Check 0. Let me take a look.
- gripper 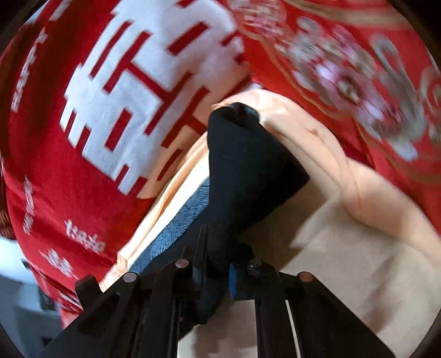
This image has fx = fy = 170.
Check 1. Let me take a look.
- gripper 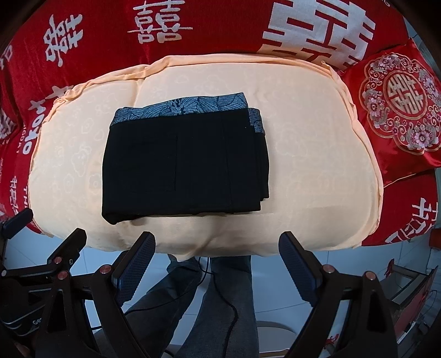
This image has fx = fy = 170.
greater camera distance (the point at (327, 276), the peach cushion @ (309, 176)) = peach cushion @ (309, 176)
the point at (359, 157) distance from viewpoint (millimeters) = 314
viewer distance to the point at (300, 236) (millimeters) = 322
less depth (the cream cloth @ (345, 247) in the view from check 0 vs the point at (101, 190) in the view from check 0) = cream cloth @ (345, 247) in the view from check 0
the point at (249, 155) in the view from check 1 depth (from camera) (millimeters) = 247
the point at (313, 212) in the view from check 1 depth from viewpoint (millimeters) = 313
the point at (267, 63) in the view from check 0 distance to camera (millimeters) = 145
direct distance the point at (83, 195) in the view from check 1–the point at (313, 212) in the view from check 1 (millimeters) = 543
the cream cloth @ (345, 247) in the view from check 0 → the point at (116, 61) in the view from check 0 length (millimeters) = 359
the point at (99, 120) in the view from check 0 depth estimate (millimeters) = 208
